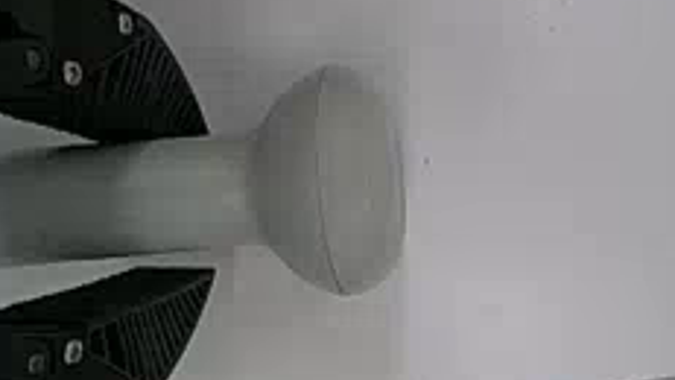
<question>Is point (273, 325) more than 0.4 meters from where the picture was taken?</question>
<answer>no</answer>
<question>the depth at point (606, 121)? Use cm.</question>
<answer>about 28.2 centimeters</answer>
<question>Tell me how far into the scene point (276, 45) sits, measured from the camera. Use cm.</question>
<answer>about 22.9 centimeters</answer>
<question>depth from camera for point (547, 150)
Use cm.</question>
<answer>about 27.0 centimeters</answer>
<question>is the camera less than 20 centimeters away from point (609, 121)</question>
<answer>no</answer>
